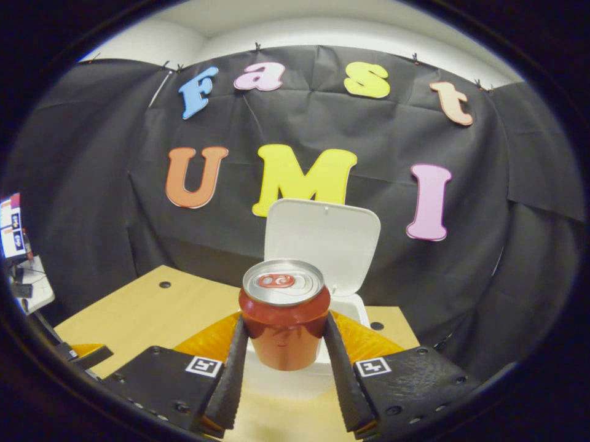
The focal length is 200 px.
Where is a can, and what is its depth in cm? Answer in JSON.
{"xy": [284, 293], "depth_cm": 10.7}
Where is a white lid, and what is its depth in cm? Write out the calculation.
Location: (322, 234)
Edges: (265, 238), (372, 256)
Apparent size = sqrt((372 - 265)^2 + (256 - 238)^2) = 109 px
Physical size: about 19.7 cm
Depth = focal length * physical size / apparent size = 200 * 19.7 / 109 = 36.1 cm
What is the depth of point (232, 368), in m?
0.07
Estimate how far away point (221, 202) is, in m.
0.74
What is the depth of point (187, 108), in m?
0.69
